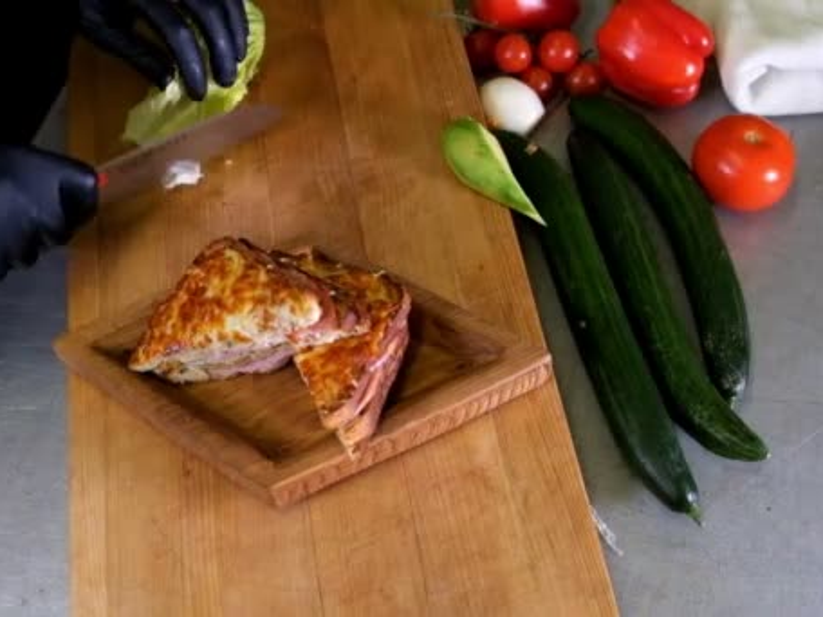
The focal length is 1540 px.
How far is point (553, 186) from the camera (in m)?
1.096
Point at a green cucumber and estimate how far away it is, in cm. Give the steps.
Location: (603, 329)
Opposite edges: (513, 134), (697, 520)
Size in pixels = sqrt((697 - 513)^2 + (520 - 134)^2) = 428 px
Actual size ≈ 28.6 cm
Distance = focal length * actual size / size in pixels = 1540 * 28.6 / 428 = 102.9 cm
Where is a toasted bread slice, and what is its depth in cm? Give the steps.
Location: (242, 316)
Opposite edges: (134, 349), (351, 294)
Size in pixels = sqrt((351 - 134)^2 + (349 - 294)^2) = 224 px
Actual size ≈ 14.4 cm
Distance = focal length * actual size / size in pixels = 1540 * 14.4 / 224 = 99.0 cm
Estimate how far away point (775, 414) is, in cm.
103.4
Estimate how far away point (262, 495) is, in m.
0.972
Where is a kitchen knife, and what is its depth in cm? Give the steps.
Location: (181, 148)
Opposite edges: (100, 188), (278, 109)
Size in pixels = sqrt((278 - 100)^2 + (188 - 109)^2) = 195 px
Actual size ≈ 14.2 cm
Distance = focal length * actual size / size in pixels = 1540 * 14.2 / 195 = 112.1 cm
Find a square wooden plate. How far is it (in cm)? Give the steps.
Location: (286, 412)
Opposite edges: (69, 368), (549, 376)
Size in pixels = sqrt((549 - 69)^2 + (376 - 368)^2) = 480 px
Actual size ≈ 31.3 cm
Distance = focal length * actual size / size in pixels = 1540 * 31.3 / 480 = 100.4 cm
